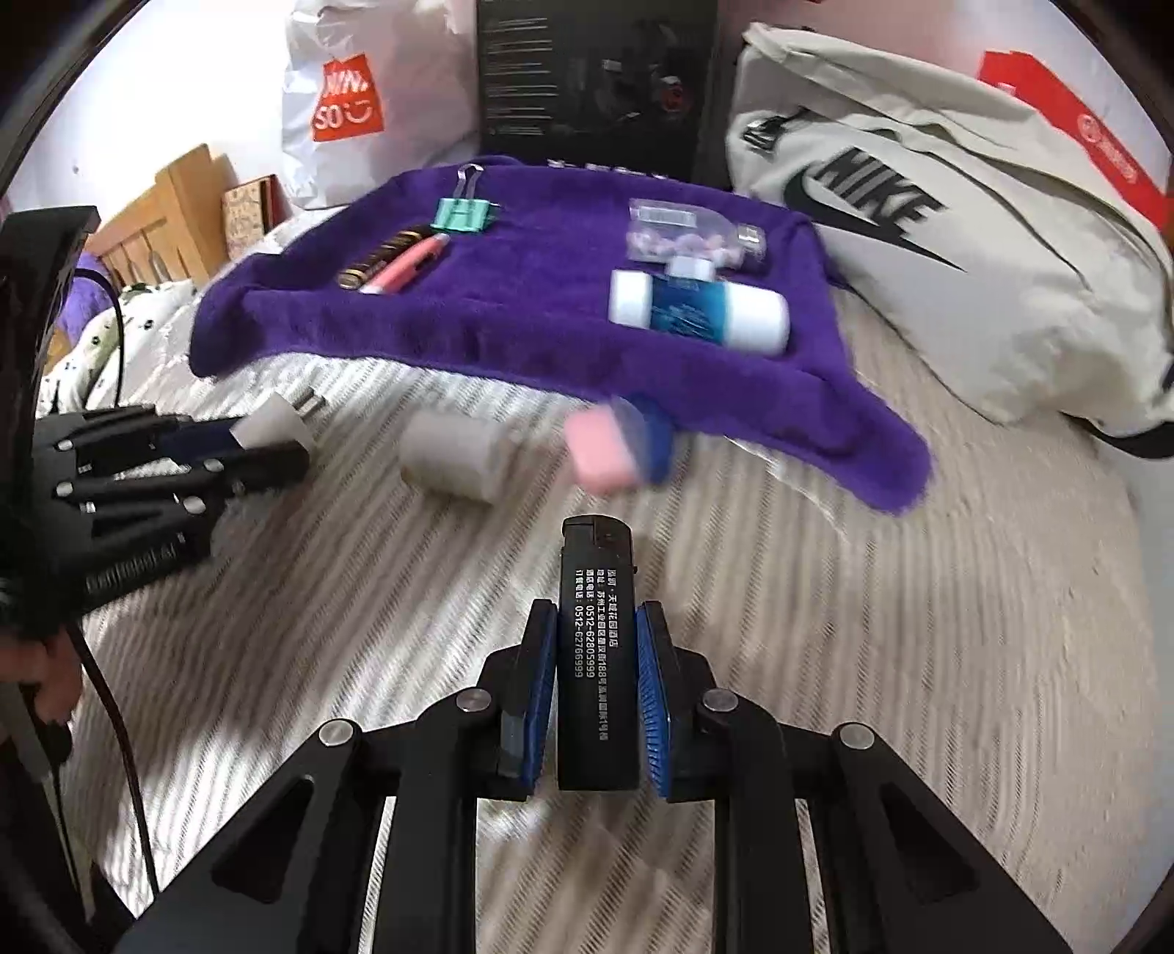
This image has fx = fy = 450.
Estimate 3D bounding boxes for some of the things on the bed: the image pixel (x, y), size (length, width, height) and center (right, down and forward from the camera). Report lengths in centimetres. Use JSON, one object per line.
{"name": "white cylinder", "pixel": [458, 455], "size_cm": [3.6, 2.2, 2.8], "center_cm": [-4.4, -0.3, 15.0]}
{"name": "pink and blue eraser", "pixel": [620, 445], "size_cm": [3.5, 2.9, 2.2], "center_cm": [1.1, -0.9, 15.9]}

